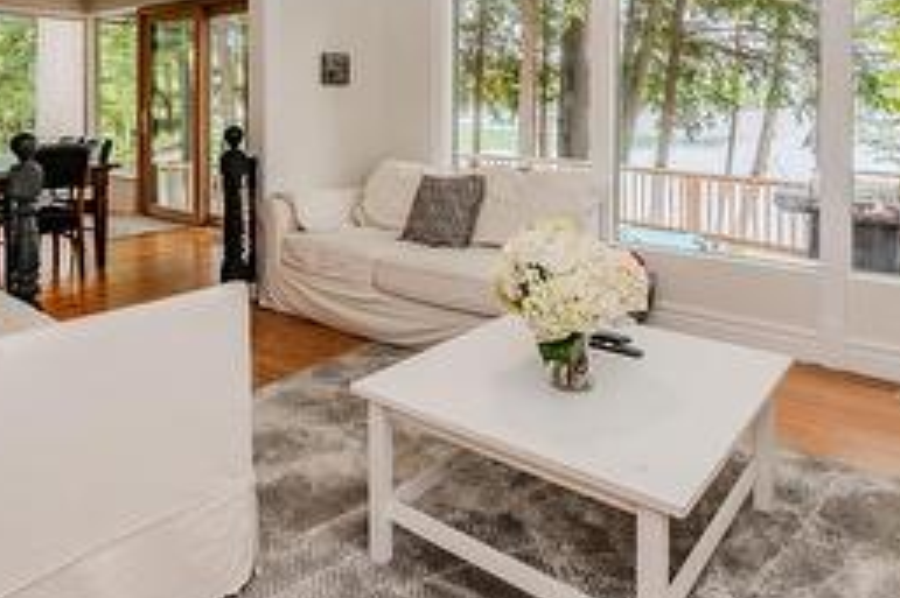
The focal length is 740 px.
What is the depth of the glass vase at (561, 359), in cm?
200.6
